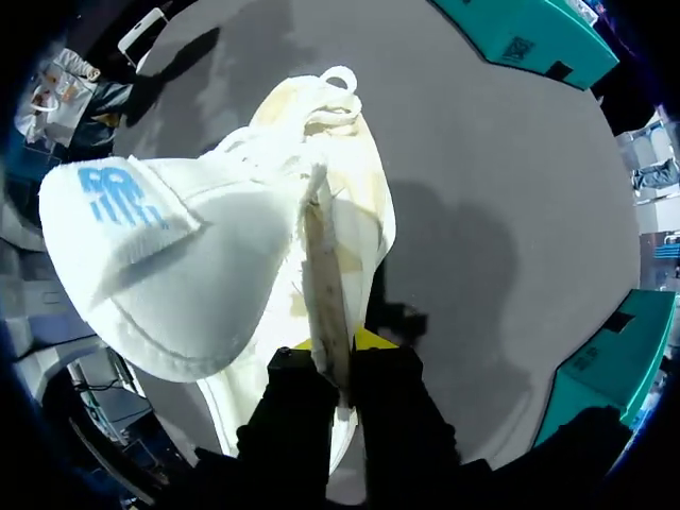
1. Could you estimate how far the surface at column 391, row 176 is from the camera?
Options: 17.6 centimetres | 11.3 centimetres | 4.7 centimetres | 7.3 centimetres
17.6 centimetres
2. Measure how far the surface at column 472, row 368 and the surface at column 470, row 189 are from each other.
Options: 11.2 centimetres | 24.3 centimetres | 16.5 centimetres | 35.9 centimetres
16.5 centimetres
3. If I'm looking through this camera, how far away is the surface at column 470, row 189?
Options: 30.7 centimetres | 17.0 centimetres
17.0 centimetres
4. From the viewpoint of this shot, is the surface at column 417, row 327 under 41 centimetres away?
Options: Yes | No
Yes
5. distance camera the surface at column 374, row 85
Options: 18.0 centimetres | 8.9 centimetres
18.0 centimetres
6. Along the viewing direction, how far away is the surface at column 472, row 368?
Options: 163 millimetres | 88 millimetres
163 millimetres
